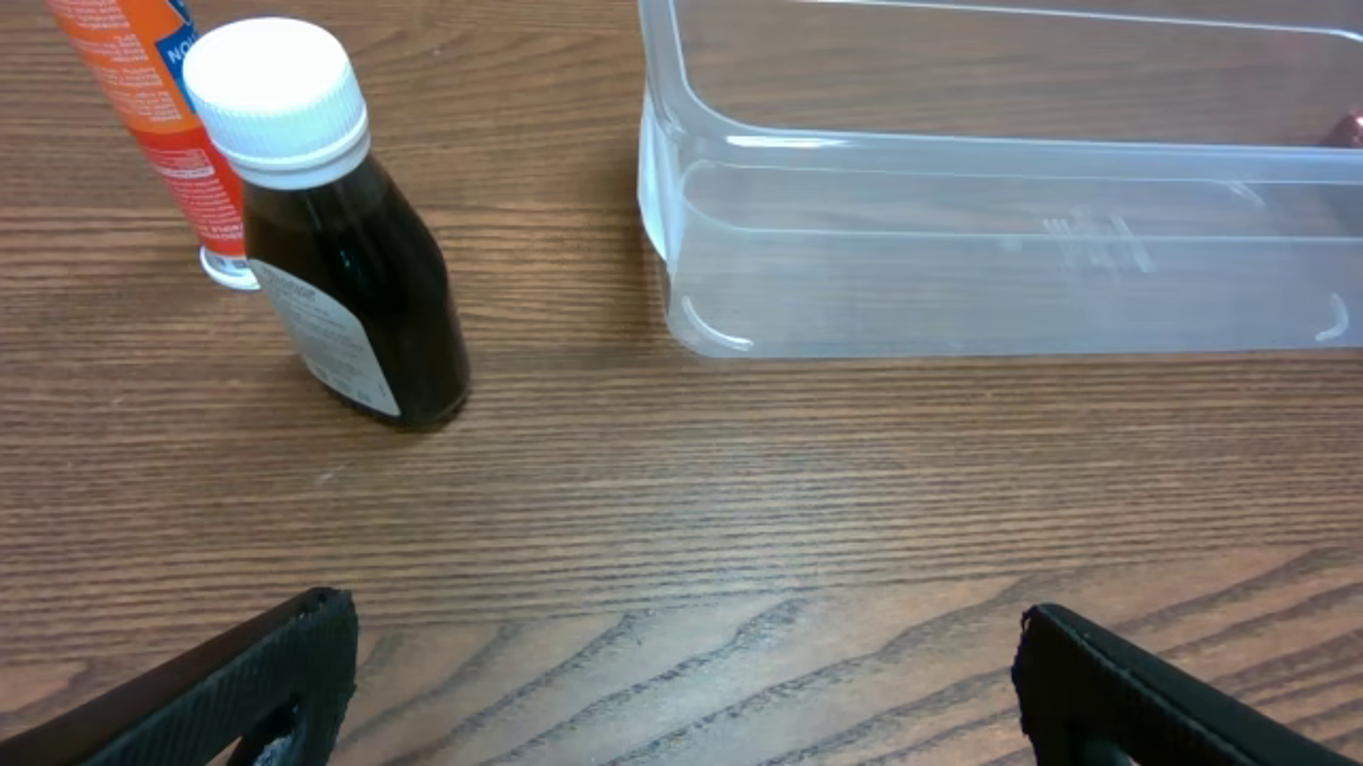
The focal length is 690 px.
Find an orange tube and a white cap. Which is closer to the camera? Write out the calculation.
Orange tube: at (135, 35), depth ≈ 16.7 cm
White cap: at (271, 86), depth ≈ 12.7 cm
Depths: 12.7 < 16.7
Answer: white cap
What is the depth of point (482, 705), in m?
0.173
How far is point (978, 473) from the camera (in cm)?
22.6
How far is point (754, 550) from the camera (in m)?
0.204
